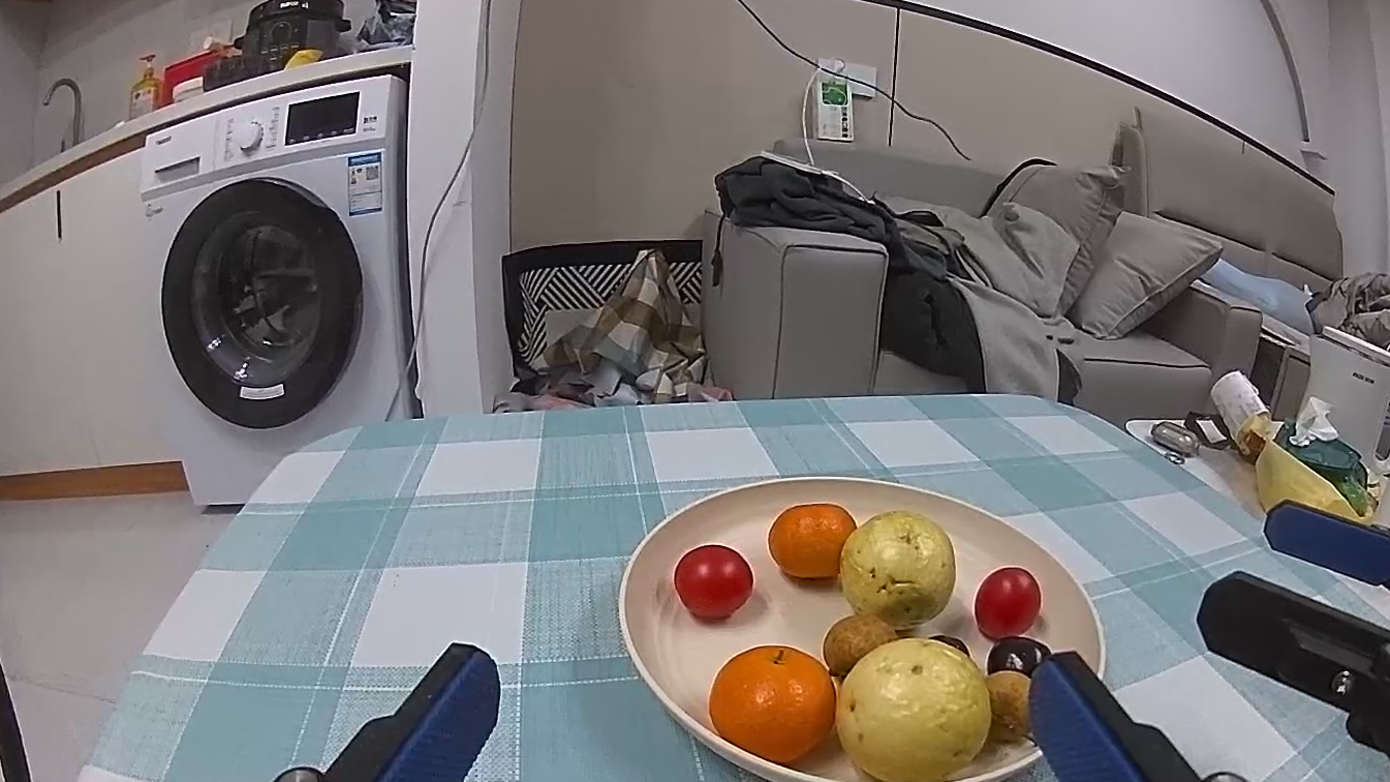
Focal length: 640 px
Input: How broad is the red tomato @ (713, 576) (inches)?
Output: 1.2 inches.
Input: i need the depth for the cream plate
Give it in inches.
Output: 9.3 inches.
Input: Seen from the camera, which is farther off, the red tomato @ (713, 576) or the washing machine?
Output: The washing machine.
